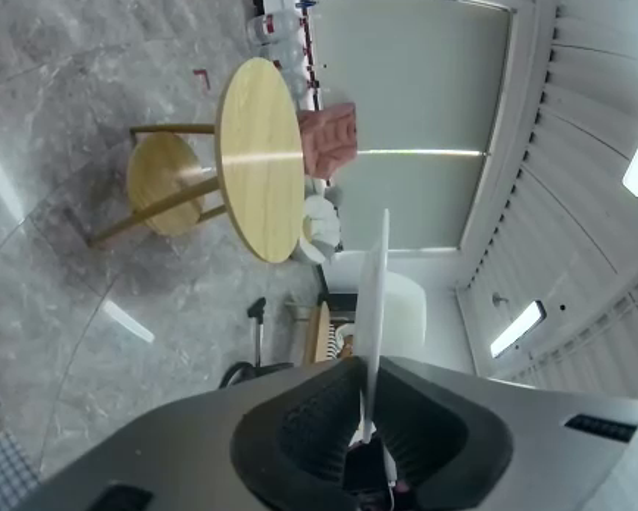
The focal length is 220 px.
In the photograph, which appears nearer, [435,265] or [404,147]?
[404,147]

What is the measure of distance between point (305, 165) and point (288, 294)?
1402 millimetres

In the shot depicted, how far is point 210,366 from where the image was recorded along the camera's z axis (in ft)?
4.00

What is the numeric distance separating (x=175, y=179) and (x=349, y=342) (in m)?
3.07

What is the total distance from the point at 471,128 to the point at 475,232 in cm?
148.9

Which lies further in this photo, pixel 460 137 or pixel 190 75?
pixel 460 137

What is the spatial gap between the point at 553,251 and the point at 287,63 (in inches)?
120.86

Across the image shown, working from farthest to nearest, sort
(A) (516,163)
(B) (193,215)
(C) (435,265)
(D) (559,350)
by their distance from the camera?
(C) (435,265) > (A) (516,163) > (D) (559,350) > (B) (193,215)

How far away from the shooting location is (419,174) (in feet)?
8.13

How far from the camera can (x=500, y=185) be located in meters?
2.06

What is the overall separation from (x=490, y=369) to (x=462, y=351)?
520mm

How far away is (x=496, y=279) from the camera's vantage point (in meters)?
2.50

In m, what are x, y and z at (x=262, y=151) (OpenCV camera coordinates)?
(-0.147, -0.255, 0.528)

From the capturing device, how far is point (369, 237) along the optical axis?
3.34 m

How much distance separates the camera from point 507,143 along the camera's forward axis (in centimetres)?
174.4

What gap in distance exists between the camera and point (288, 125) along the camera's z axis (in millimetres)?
710

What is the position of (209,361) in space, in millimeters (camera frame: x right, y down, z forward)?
(-659, 616, 1215)

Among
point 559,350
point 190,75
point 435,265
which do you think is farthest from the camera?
point 435,265

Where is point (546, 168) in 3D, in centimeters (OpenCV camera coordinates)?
(224.0, -90.6, 141.3)

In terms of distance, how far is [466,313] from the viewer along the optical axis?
3160 mm

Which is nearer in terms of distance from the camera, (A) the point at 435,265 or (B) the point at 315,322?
(B) the point at 315,322

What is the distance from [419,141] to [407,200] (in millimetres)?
822

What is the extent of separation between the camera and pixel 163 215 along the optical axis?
2.298ft
